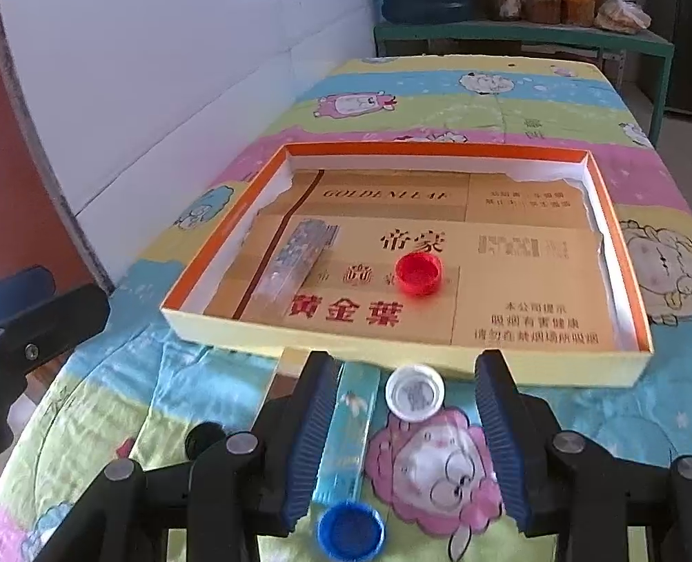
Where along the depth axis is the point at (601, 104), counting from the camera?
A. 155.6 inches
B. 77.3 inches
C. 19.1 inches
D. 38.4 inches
C. 19.1 inches

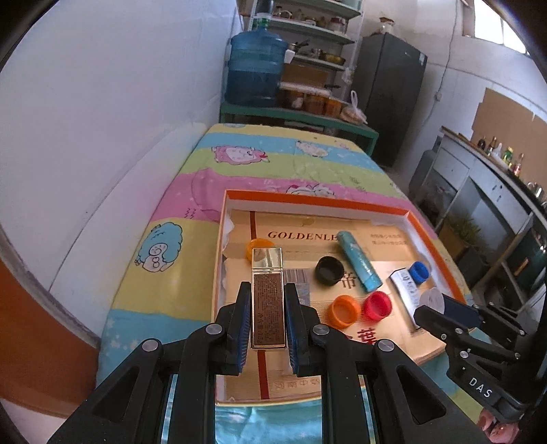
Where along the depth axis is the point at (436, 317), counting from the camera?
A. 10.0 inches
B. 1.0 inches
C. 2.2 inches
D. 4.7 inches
D. 4.7 inches

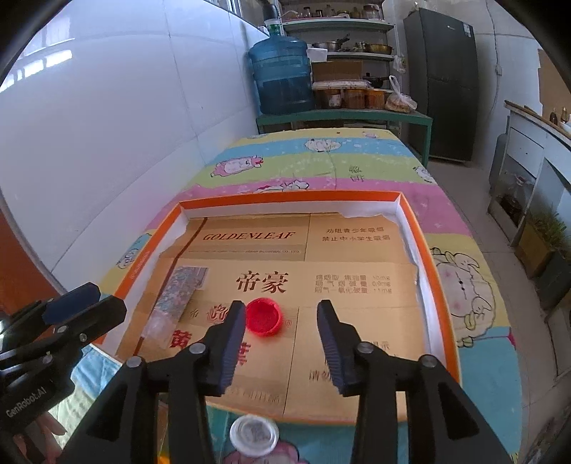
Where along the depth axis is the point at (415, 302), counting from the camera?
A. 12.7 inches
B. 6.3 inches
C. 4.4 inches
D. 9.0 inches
B. 6.3 inches

